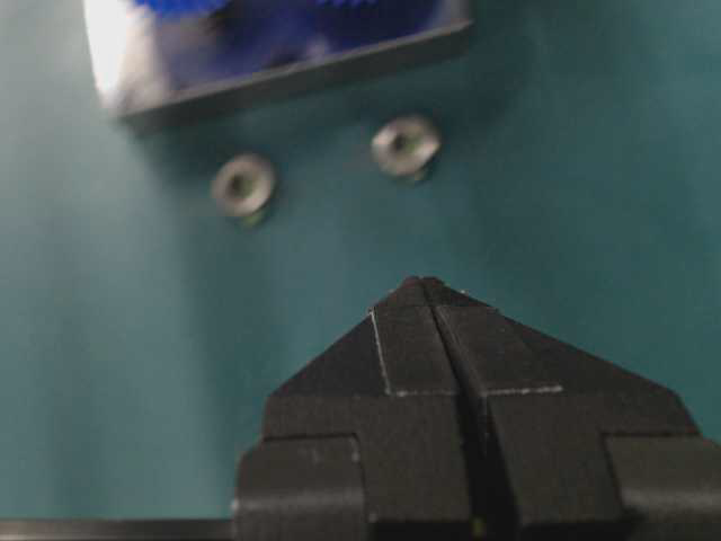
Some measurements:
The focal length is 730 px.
At what distance from the camera does the spot at pixel (67, 247) appear? Tell me briefly. -> The depth at the spot at pixel (67, 247) is 31.5 cm.
From the camera, how far is the spot at pixel (542, 109)? Use a full sentence. -> The spot at pixel (542, 109) has a depth from the camera of 31.0 cm.
How far into the scene is the spot at pixel (406, 167), counting from the camera? Use a full sentence. -> From the lens, the spot at pixel (406, 167) is about 30.8 cm away.
How much distance separates the camera from the spot at pixel (697, 256)? Use a full sentence. -> From where the picture was taken, the spot at pixel (697, 256) is about 29.6 cm away.
